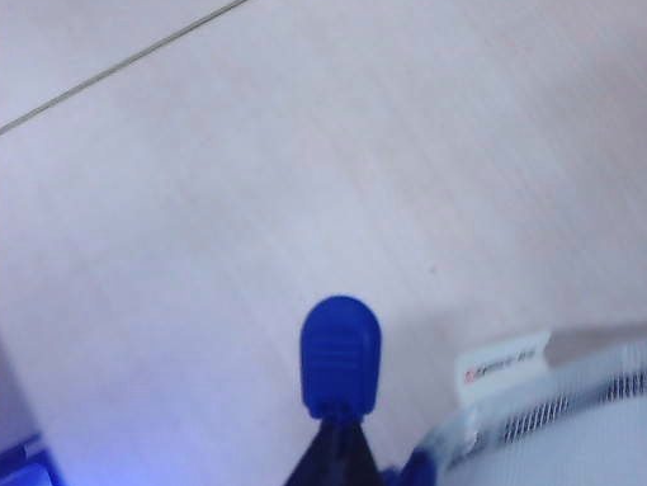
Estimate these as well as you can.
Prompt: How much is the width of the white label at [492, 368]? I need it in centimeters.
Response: Approx. 1.8 cm.

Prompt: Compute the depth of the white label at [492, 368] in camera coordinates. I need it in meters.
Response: Approx. 0.246 m.

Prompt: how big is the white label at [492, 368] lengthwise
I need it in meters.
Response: Approx. 0.040 m.

